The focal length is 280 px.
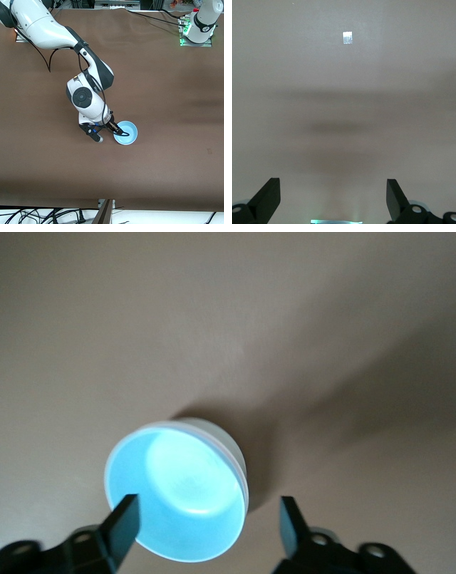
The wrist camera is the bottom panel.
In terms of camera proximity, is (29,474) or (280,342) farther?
(29,474)

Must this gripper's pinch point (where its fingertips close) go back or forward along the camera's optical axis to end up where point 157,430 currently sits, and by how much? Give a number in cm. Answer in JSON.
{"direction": "forward", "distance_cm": 5.9}

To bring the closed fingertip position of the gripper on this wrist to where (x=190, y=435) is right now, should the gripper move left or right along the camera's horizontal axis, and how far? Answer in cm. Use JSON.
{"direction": "left", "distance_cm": 2.0}

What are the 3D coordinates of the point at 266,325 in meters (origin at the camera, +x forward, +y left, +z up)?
(0.228, -0.031, 0.065)

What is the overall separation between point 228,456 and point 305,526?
105mm

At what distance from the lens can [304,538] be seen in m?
0.111

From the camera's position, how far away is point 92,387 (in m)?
0.286

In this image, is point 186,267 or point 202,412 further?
point 202,412

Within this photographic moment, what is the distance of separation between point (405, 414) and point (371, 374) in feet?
0.141

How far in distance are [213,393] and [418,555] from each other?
236 millimetres

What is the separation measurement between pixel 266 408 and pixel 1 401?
0.312m

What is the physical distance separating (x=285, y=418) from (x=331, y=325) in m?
0.086

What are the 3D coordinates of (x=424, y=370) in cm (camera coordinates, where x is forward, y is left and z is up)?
(20.7, -14.8, 2.6)

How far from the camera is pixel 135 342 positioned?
10.25 inches

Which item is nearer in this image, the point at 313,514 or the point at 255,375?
the point at 255,375

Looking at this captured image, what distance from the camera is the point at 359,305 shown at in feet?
0.679

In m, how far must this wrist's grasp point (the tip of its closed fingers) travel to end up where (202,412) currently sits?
0.113

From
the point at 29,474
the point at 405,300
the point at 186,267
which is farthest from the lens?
the point at 29,474

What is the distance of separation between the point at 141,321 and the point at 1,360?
18.4 cm

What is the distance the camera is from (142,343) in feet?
0.850

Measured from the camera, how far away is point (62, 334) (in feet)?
0.912

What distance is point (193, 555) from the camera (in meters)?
0.244

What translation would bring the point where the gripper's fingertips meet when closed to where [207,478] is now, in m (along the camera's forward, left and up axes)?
(0.104, 0.011, -0.013)

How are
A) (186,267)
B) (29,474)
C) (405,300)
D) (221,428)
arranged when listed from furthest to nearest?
(29,474) > (221,428) > (186,267) > (405,300)

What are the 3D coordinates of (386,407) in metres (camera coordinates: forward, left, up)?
(0.221, -0.127, -0.003)

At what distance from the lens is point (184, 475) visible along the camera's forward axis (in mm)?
275

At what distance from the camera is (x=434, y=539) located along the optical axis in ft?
0.785
